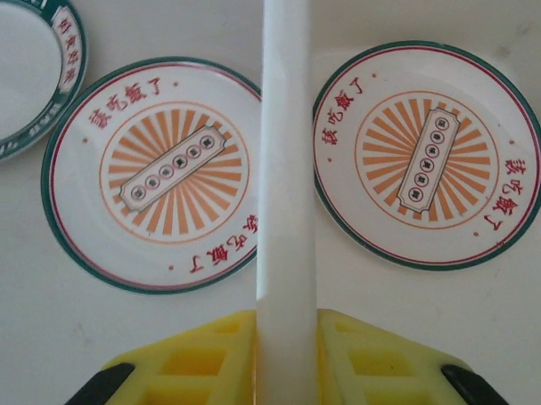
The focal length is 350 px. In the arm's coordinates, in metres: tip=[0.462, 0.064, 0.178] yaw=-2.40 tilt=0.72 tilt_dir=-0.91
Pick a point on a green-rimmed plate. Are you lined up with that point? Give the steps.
Green-rimmed plate: pixel (44, 54)
Spot straight below the gripper: (287, 327)
Gap right in the picture ≈ -0.190 m
Gap up in the picture ≈ 0.197 m
Picture right, in the arm's axes = (cos(yaw), sin(yaw)) = (cos(-2.40), sin(-2.40)) = (-0.737, -0.675)
Picture up, in the arm's axes = (-sin(yaw), cos(yaw)) = (0.675, -0.737)
Move = gap right · picture right + gap up · picture up = -0.190 · (-0.737, -0.675) + 0.197 · (0.675, -0.737) = (0.273, -0.017) m
Target = tip + move = (0.462, 0.064) + (0.273, -0.017) = (0.735, 0.047) m
Distance to move = √(0.273² + (-0.017)²) = 0.274 m
Lined up (within 0.02 m)? 0.274 ≥ 0.02, so no
